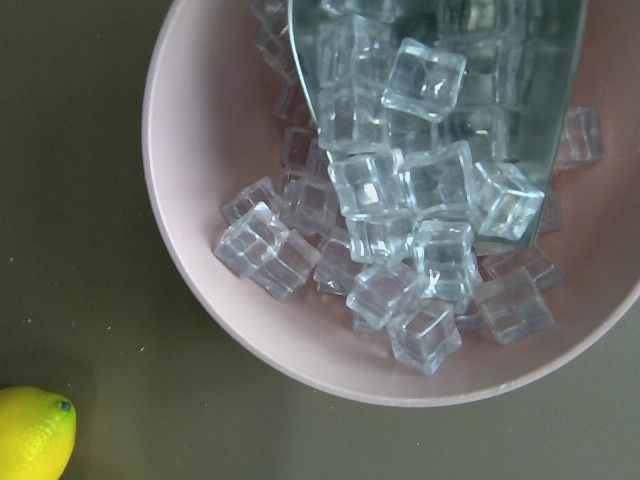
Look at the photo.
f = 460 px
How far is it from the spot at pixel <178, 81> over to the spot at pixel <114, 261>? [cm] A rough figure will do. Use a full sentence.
From the spot at pixel <178, 81> to the spot at pixel <114, 261> it is 14 cm.
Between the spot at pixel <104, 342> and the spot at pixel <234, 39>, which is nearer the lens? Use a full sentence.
In the comparison between the spot at pixel <234, 39> and the spot at pixel <104, 342>, the closer to the camera is the spot at pixel <234, 39>.
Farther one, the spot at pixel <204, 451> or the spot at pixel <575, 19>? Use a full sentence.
Between the spot at pixel <575, 19> and the spot at pixel <204, 451>, the one that lies farther from the camera is the spot at pixel <204, 451>.
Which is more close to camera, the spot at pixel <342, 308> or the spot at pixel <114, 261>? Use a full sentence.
Of the spot at pixel <342, 308> and the spot at pixel <114, 261>, the lower depth value goes to the spot at pixel <342, 308>.
